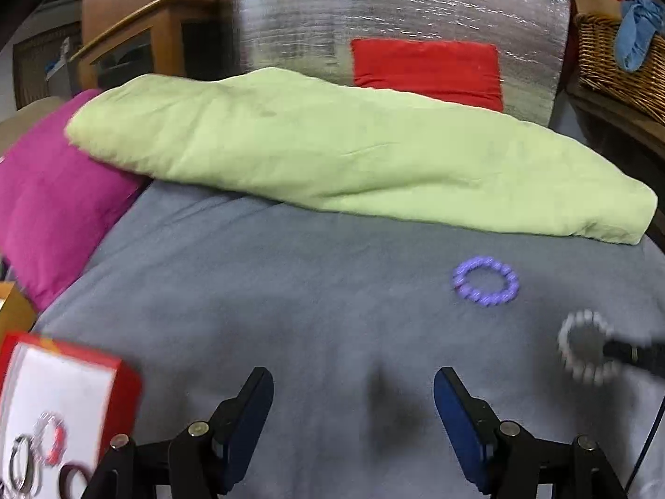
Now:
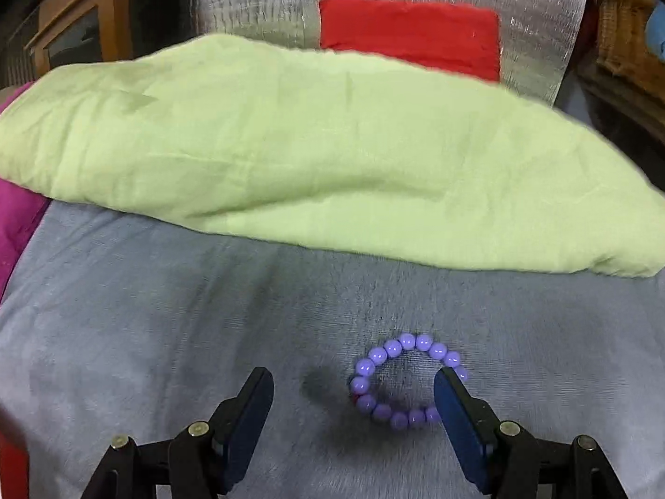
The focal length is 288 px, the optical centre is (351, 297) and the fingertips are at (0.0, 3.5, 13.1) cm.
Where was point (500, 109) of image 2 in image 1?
[508, 130]
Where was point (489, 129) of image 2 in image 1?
[504, 143]
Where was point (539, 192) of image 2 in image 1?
[541, 182]
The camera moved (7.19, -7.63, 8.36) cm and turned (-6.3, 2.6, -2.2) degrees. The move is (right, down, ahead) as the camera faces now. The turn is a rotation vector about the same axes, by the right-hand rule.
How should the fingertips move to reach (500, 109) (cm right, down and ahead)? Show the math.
Same point in image 1: (508, 130)
Lens distortion: too large to triangulate
Estimated depth ~ 19.8 cm
Right of the camera ~ 13.9 cm
Down from the camera ~ -17.4 cm
Offset = (right, down, depth) - fingertips = (13.9, -17.4, 19.8) - (0.0, 3.5, 13.1) = (13.9, -20.9, 6.7) cm
If I closed now, would that point be between the fingertips? no
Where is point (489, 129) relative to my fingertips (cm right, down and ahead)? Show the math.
Same point in image 1: (504, 143)
Lens distortion: too large to triangulate
Estimated depth ~ 19.6 cm
Right of the camera ~ 12.0 cm
Down from the camera ~ -14.6 cm
Offset = (right, down, depth) - fingertips = (12.0, -14.6, 19.6) - (0.0, 3.5, 13.1) = (12.0, -18.1, 6.5) cm
If I closed now, would that point be between the fingertips? no
